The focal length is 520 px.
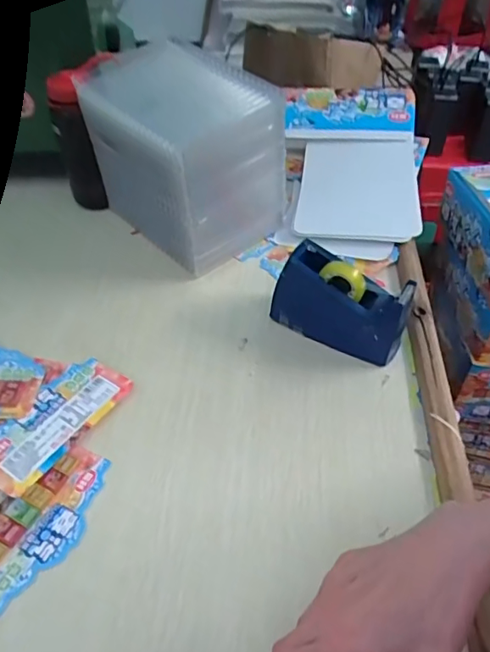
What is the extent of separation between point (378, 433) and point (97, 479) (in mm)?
258

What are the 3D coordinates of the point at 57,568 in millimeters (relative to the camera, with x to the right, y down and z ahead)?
(-145, 188, 406)

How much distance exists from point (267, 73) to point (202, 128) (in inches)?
24.25

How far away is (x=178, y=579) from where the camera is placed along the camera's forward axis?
1.306ft

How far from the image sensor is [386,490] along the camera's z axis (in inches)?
17.71

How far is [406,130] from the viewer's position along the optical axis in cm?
75.6

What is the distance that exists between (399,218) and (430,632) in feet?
2.488

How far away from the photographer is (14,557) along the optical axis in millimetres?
410

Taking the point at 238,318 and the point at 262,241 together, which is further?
the point at 262,241

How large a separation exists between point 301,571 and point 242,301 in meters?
0.305

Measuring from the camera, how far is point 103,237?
2.305 feet

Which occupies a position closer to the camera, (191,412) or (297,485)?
(297,485)

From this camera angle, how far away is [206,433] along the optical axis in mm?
492

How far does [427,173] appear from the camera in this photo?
111.9 centimetres

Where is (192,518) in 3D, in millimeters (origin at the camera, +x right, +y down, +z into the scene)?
(-44, 159, 431)

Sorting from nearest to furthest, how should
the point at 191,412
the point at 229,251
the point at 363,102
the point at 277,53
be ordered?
the point at 191,412, the point at 229,251, the point at 363,102, the point at 277,53

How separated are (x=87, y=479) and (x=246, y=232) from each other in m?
0.357

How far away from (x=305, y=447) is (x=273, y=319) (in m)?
0.155

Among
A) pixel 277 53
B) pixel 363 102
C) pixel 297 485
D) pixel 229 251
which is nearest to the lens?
pixel 297 485

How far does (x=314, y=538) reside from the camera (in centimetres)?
41.9

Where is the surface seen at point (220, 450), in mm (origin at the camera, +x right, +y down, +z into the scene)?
(-22, 114, 479)

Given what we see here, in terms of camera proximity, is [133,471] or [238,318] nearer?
[133,471]

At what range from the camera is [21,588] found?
395 mm
